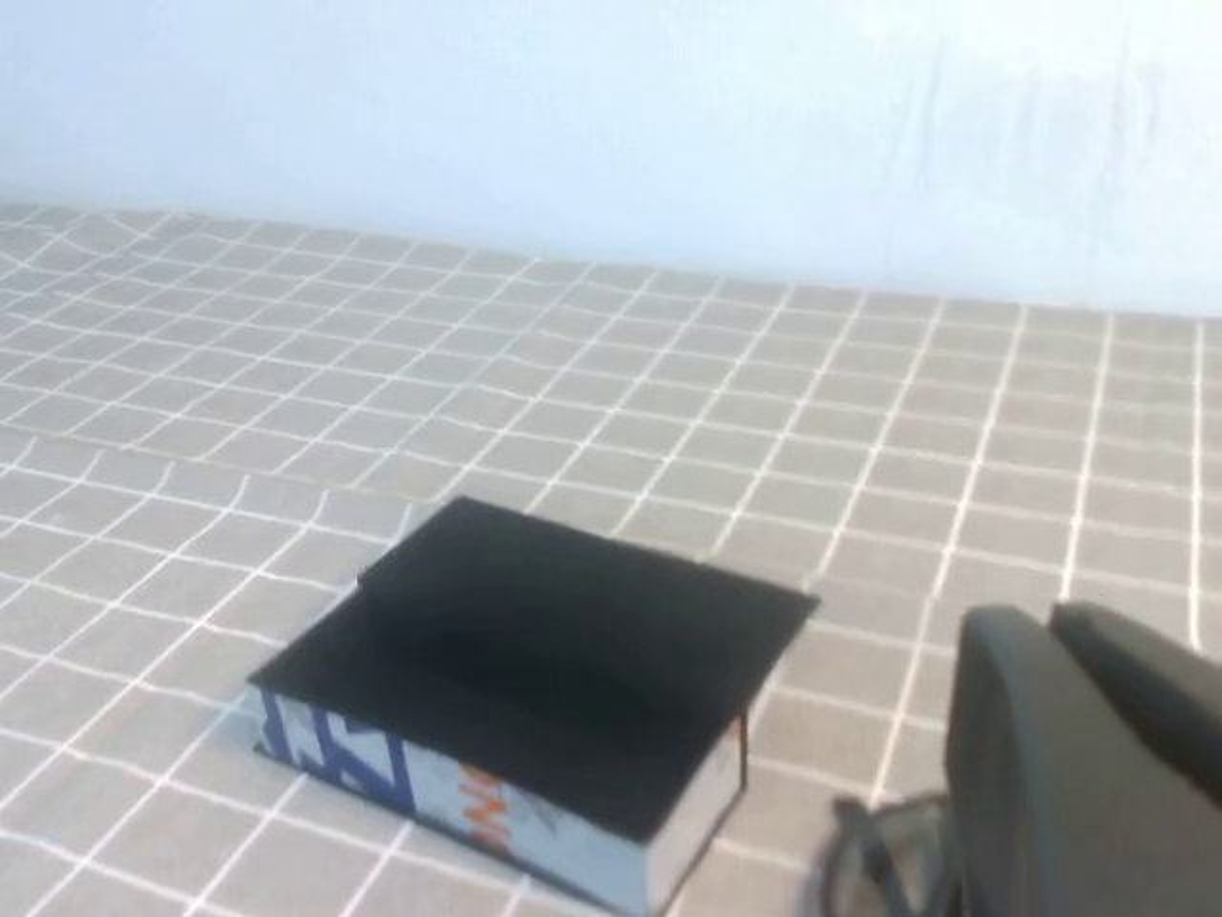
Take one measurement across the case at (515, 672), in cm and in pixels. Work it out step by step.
Physical span ≈ 17.0 cm
Endpoints: (341, 601), (747, 768)
Span in the image = √((747 − 341)² + (768 − 601)²) = 439 px
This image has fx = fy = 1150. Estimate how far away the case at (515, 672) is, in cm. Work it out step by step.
Depth = focal length × physical span ÷ span in the image = 1150 × 17.0 ÷ 439 = 44.5 cm
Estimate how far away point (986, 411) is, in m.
0.631
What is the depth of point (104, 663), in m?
0.495
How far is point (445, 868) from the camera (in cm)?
39.0
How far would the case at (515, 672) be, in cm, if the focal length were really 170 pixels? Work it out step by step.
Depth = focal length × physical span ÷ span in the image = 170 × 17.0 ÷ 439 = 6.6 cm
